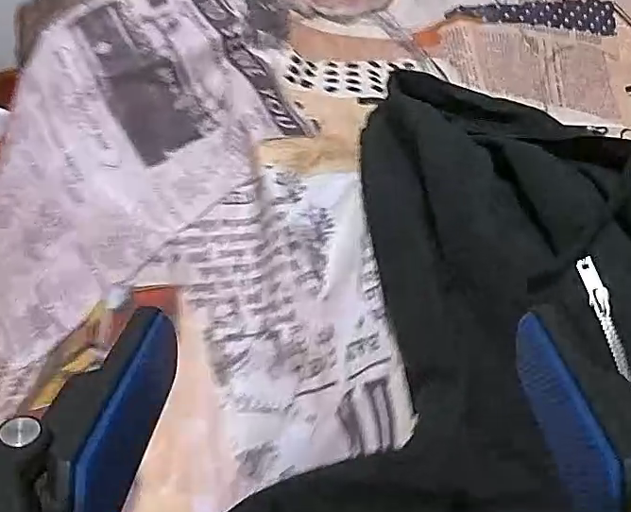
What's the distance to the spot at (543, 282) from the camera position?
26.5 centimeters
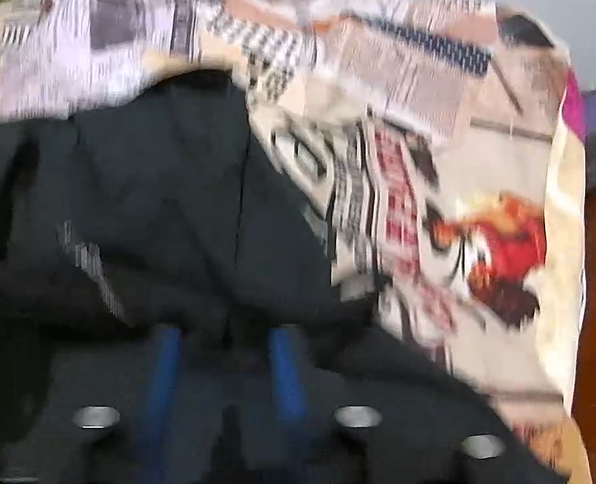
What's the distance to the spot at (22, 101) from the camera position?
41.1 centimeters
